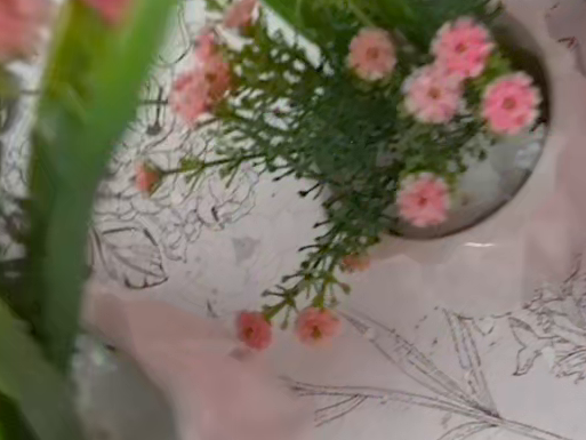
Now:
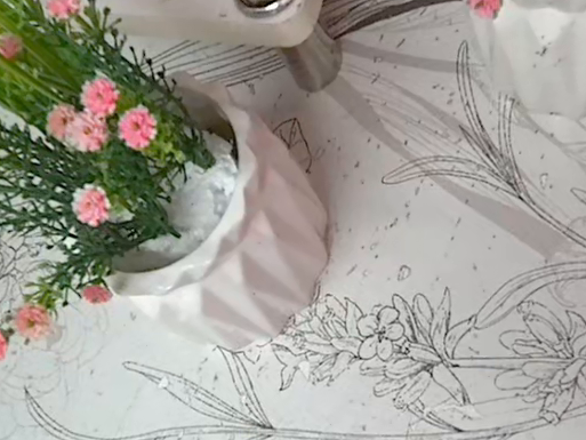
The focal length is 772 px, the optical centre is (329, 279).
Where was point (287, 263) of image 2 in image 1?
[567, 239]
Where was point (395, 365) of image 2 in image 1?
out of view
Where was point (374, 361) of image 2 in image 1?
out of view
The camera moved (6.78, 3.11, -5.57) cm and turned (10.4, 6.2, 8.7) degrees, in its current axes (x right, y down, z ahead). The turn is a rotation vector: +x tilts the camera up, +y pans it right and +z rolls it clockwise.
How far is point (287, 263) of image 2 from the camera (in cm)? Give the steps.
Match in image 1: (567, 239)
Lens distortion: small
Corrected for the turn = (567, 239) rotated by (-10.4, -6.2, -8.7) degrees = (481, 350)
Parallax in x = 481 − 287 = 194 px
Pixels from centre = 481 − 329 = 152 px
Depth = (focal length × move right − pixels from centre × move ahead) ÷ parallax = (772 × 6.78 − 152 × (-5.57)) ÷ 194 = (5234.16 − (-846.64)) ÷ 194 = 6080.8 ÷ 194 = 31.3 cm
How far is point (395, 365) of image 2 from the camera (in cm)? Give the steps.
Match in image 1: out of view, so can't triangulate
Estimated depth ≈ 32.5 cm
